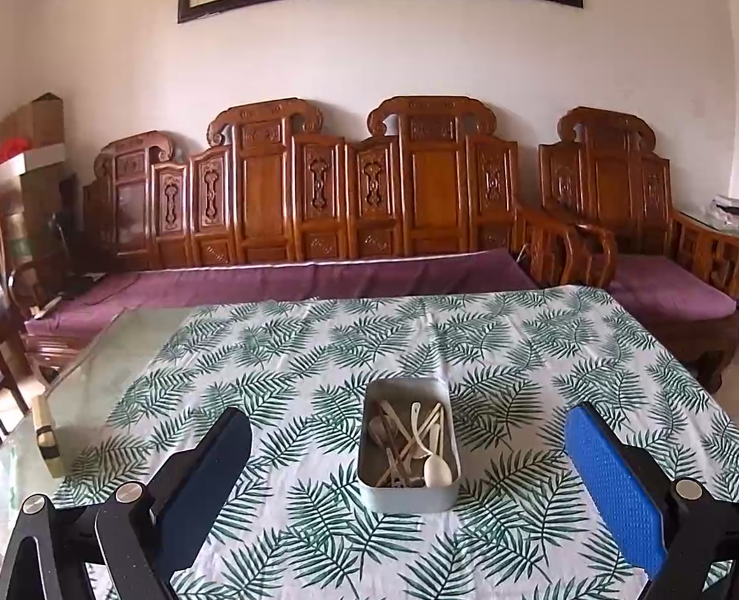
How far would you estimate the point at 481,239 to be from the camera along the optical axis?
5.028 ft

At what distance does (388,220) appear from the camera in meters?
1.536

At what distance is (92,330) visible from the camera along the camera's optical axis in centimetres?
115.6

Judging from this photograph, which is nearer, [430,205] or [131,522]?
[131,522]

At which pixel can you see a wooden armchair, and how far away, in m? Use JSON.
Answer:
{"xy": [633, 248], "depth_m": 1.461}

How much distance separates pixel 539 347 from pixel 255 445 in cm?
54.9

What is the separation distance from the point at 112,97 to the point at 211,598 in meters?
2.072

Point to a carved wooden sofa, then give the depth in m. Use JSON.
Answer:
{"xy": [346, 223], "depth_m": 1.546}

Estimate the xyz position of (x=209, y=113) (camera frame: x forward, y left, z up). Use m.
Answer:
(1.490, 0.725, 0.813)

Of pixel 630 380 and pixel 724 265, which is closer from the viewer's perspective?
pixel 630 380

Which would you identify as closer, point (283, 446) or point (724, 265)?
point (283, 446)

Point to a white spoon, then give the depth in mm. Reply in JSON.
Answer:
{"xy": [437, 471], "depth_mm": 425}

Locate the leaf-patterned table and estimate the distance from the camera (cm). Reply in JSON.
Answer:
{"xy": [538, 375], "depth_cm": 63.6}

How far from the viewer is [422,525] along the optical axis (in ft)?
1.316

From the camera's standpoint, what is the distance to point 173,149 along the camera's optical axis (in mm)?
1533

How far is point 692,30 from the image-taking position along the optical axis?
1102 millimetres

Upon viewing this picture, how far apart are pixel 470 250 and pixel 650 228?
87.9cm

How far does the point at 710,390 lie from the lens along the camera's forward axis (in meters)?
1.084

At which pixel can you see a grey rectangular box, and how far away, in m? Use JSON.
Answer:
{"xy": [408, 493], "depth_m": 0.399}

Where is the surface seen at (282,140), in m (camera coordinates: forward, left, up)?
(1.490, 0.367, 0.651)

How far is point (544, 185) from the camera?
57.66 inches

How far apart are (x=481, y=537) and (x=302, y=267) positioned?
4.087 ft
